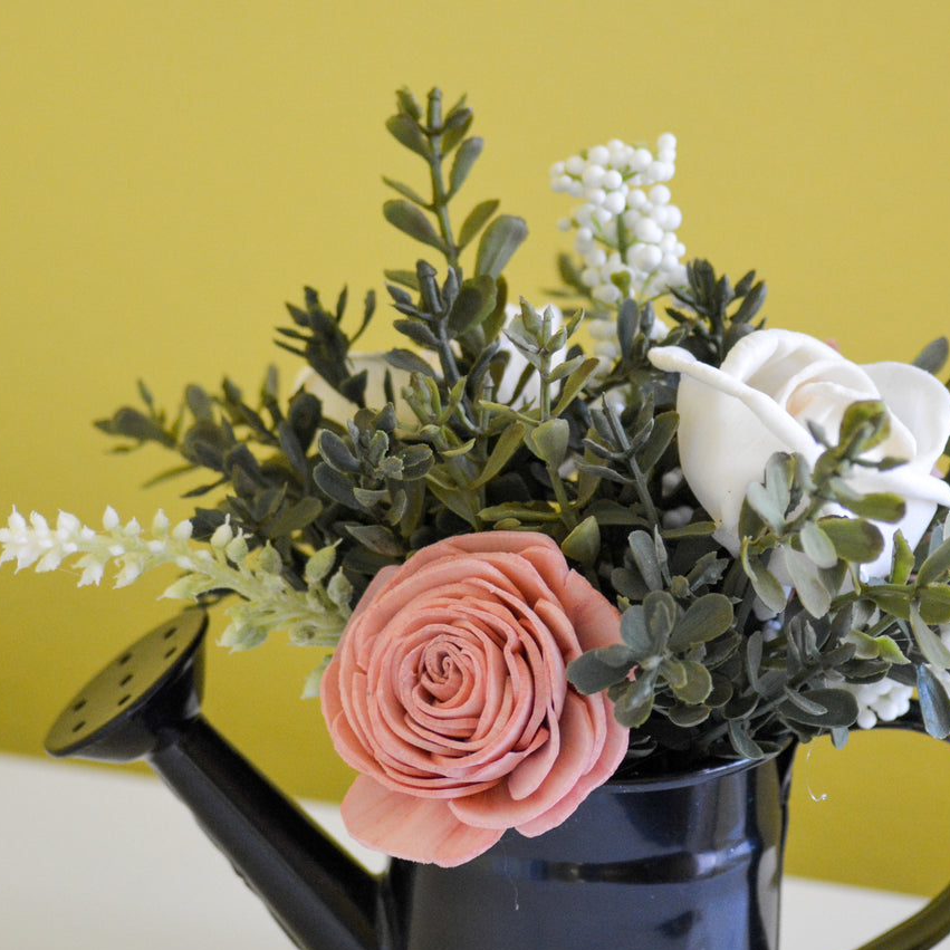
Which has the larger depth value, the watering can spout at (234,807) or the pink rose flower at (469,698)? the watering can spout
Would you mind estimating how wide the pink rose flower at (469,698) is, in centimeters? 6.7 centimeters
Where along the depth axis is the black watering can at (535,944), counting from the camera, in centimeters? 48.2 centimeters
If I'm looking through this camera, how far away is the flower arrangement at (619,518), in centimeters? 46.2 centimeters
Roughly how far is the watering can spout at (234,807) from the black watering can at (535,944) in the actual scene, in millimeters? 83 millimeters
